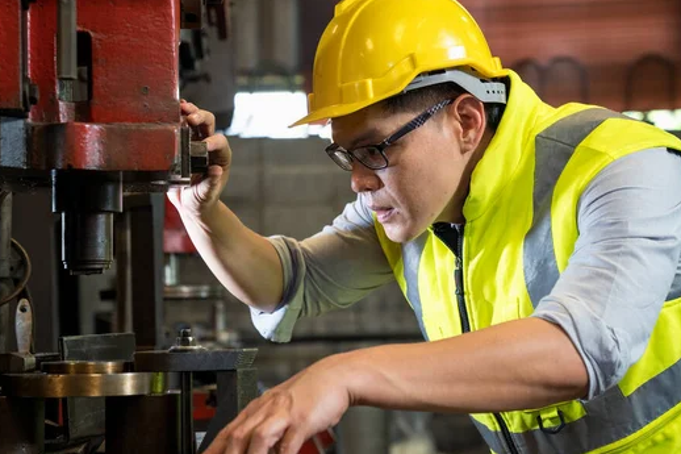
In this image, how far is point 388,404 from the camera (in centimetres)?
104

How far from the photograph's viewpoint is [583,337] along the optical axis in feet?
3.64

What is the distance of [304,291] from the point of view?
1.93 m

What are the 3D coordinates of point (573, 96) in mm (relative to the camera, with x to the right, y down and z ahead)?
(1425, -795, 5614)

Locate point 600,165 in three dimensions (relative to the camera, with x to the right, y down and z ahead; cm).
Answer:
(38, -9, 135)

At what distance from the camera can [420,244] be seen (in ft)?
5.77

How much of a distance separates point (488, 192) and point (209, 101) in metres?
2.44

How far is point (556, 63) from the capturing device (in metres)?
5.61

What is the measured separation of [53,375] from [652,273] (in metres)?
0.79

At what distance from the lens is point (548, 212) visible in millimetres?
1433

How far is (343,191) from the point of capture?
18.0ft

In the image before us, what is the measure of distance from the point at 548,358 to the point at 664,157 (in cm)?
42

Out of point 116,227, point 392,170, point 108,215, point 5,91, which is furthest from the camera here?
point 116,227

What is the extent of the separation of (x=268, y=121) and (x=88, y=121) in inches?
178

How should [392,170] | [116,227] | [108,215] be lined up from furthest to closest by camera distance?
[116,227]
[392,170]
[108,215]

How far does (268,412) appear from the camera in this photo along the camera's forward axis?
982 millimetres

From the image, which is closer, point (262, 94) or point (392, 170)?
point (392, 170)

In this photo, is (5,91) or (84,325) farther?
(84,325)

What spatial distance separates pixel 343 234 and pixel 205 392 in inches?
59.9

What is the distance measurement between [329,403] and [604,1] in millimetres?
5133

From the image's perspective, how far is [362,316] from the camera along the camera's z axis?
5.47 meters

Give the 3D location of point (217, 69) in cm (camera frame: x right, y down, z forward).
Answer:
(-54, -69, 400)

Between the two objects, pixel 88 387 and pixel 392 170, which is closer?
pixel 88 387
